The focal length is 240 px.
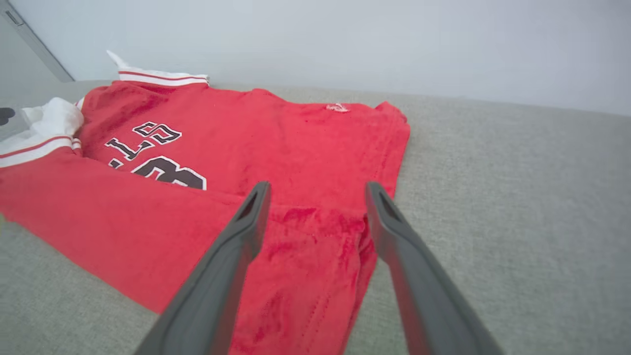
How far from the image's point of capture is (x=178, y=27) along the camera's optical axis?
0.47 meters

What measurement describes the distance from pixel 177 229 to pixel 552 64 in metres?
0.52

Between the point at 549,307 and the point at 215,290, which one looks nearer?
the point at 215,290

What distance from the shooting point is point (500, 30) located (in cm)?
32.9

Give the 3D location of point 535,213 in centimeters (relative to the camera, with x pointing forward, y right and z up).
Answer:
(16.3, 15.4, -2.7)

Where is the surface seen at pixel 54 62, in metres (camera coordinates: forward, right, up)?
(0.653, -0.753, 0.325)

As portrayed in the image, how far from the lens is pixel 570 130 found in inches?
8.67

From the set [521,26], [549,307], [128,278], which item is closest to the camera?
[549,307]

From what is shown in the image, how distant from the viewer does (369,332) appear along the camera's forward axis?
0.13 m

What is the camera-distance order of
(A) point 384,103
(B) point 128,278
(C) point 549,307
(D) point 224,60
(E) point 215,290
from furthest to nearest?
(D) point 224,60 → (A) point 384,103 → (B) point 128,278 → (C) point 549,307 → (E) point 215,290

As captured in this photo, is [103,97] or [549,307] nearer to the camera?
[549,307]

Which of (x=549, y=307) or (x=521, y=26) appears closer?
(x=549, y=307)

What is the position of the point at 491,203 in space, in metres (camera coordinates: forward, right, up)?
(0.171, 0.127, -0.021)

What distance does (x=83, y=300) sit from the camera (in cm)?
15.0

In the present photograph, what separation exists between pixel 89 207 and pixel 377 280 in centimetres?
22.1

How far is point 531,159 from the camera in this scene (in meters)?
0.20

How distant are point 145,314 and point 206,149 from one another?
0.14m

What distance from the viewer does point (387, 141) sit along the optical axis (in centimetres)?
20.7

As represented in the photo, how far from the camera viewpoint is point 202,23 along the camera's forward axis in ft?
1.48

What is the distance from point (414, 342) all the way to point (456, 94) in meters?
0.45

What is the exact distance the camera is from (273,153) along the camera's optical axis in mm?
216

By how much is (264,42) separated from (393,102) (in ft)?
0.96

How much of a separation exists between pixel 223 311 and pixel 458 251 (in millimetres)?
145
